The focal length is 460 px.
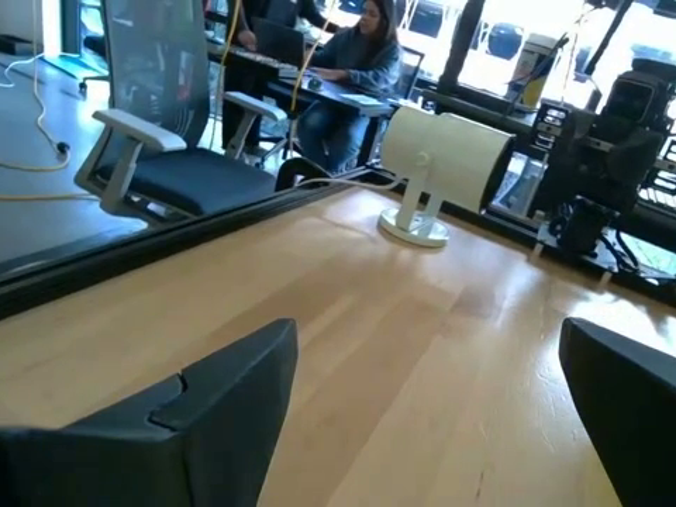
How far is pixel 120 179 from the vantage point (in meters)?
1.51

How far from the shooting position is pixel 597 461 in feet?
1.05

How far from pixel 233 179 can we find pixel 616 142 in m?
1.46

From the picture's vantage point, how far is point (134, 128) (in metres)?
1.35

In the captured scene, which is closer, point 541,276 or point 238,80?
point 541,276

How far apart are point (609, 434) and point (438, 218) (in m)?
0.68

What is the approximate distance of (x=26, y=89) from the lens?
3.85 m

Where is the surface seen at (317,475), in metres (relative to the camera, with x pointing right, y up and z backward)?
(-0.011, -0.127, -0.260)

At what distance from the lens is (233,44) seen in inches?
94.29

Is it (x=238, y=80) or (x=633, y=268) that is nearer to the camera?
(x=633, y=268)

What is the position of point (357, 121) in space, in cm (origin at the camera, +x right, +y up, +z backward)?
(10.8, 71.1, -246.9)

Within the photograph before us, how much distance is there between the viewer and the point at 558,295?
58.1 centimetres

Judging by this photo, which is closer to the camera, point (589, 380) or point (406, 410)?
point (589, 380)

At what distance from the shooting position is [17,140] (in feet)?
9.82

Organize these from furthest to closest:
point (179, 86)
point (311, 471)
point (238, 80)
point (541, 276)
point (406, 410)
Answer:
point (238, 80) > point (179, 86) > point (541, 276) > point (406, 410) > point (311, 471)

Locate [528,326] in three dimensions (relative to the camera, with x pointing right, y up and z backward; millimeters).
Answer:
(210, -80, -484)

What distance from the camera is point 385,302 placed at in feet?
1.49

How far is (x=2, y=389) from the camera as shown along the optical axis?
26.3 centimetres

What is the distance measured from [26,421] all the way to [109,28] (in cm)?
139.8

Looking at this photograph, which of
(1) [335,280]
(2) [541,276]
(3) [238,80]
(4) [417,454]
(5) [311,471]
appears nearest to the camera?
(5) [311,471]

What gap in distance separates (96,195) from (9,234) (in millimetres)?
774

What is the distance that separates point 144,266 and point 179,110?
1.52 m

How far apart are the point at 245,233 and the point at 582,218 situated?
50.7 centimetres
